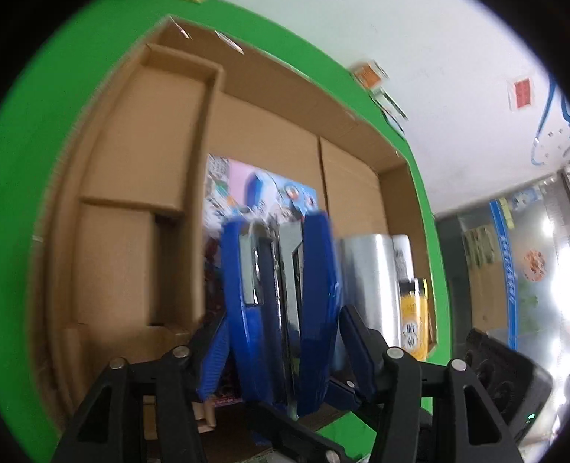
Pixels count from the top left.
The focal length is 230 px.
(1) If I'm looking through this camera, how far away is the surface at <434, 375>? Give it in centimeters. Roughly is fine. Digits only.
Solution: 6
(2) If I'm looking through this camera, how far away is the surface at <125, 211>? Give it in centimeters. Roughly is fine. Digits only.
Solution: 11
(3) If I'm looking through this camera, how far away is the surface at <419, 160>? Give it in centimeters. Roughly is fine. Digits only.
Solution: 116
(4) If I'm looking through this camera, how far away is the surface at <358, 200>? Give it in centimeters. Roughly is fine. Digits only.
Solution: 33
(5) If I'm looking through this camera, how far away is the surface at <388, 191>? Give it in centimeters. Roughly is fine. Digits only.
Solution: 39
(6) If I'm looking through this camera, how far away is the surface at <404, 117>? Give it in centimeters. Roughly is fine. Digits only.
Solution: 71
